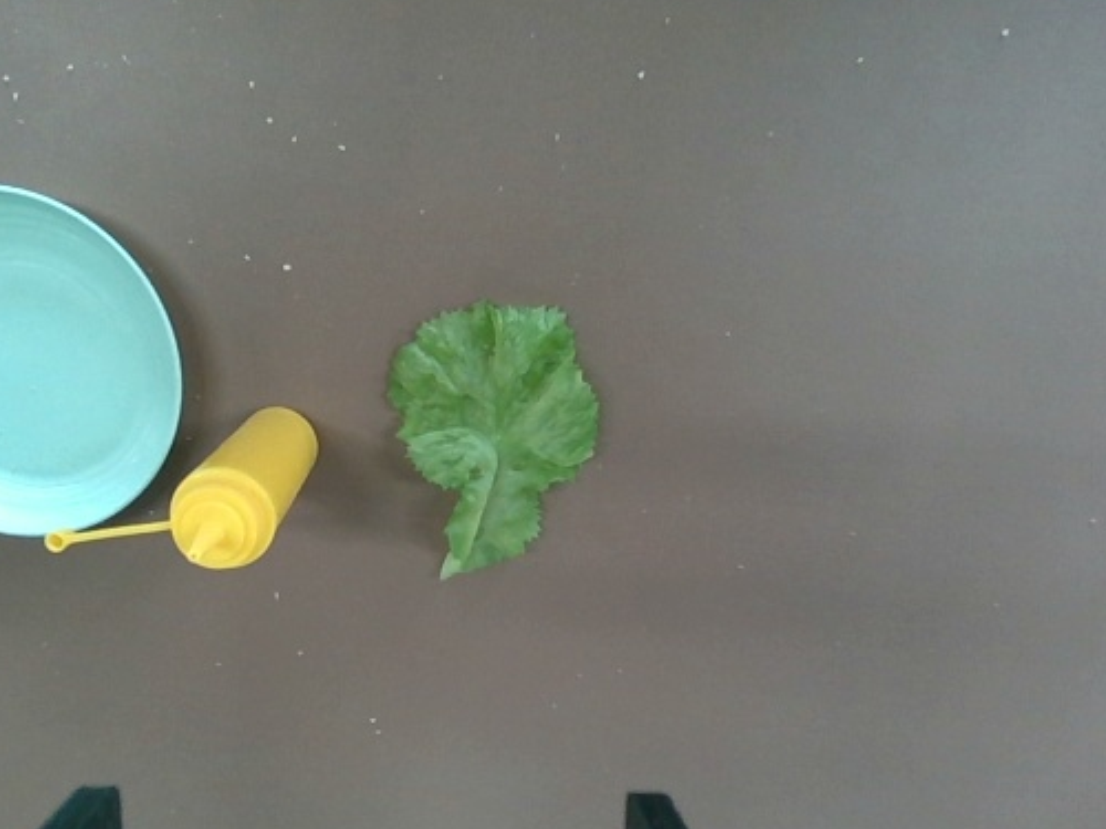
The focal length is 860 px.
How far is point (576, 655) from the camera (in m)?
0.550
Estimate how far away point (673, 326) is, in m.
0.485
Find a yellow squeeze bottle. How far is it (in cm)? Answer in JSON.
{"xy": [228, 507], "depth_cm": 36.7}
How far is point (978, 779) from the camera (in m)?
0.572
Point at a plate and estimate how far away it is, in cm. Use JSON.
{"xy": [7, 370], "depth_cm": 49.7}
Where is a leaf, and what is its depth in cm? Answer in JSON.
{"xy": [489, 392], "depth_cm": 49.0}
